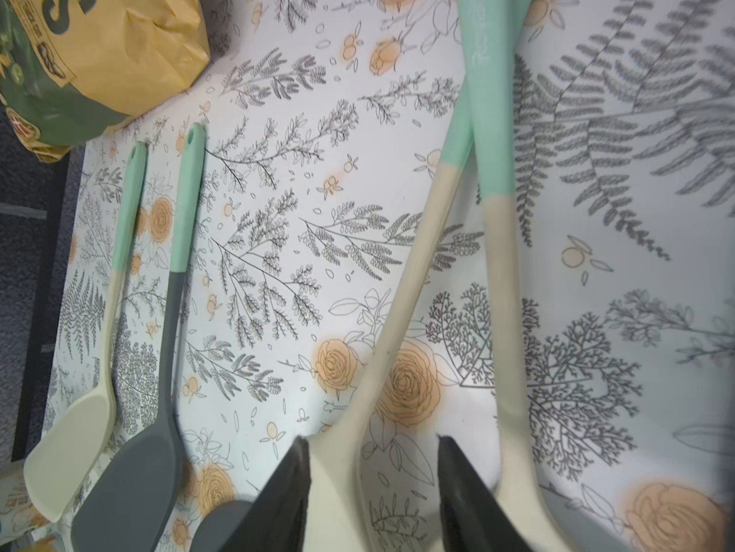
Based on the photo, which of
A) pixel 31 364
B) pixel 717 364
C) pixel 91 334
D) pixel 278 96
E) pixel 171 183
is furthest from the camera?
pixel 31 364

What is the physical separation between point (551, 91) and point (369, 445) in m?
0.172

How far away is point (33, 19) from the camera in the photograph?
233 mm

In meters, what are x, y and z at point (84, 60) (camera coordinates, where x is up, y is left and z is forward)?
(0.153, 0.216, 0.237)

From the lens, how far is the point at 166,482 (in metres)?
0.223

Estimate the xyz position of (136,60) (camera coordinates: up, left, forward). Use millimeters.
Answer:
(154, 177, 238)

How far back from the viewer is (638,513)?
10.5 centimetres

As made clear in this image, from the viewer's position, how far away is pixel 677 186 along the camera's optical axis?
0.105m

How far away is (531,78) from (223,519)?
29.4 cm

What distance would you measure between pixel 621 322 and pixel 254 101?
242 mm

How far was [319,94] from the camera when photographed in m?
0.190

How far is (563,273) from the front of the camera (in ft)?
0.394

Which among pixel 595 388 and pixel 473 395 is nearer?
pixel 595 388

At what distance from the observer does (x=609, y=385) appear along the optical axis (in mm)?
111

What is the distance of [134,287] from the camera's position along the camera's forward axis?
0.297 metres

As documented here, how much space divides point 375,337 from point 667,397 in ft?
0.369

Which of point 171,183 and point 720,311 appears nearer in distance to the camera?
point 720,311
